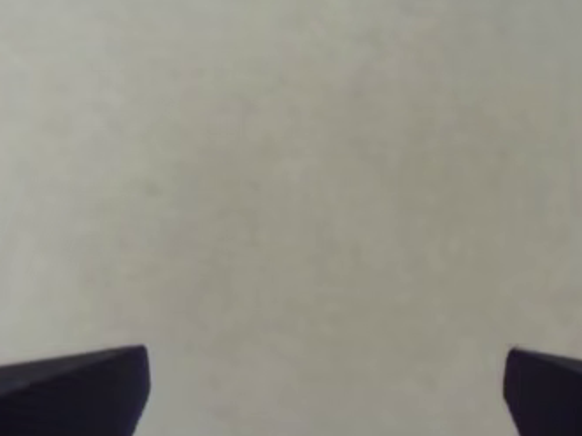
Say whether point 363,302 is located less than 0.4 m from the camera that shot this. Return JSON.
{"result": true}

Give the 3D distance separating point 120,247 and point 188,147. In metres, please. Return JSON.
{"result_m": 0.041}

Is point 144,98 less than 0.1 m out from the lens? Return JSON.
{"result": false}

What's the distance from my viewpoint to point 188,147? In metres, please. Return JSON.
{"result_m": 0.205}

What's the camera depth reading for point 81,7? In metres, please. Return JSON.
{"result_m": 0.204}

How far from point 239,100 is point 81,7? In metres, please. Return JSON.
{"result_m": 0.070}

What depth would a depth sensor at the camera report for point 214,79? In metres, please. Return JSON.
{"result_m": 0.208}

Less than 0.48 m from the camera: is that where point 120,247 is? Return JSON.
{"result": true}

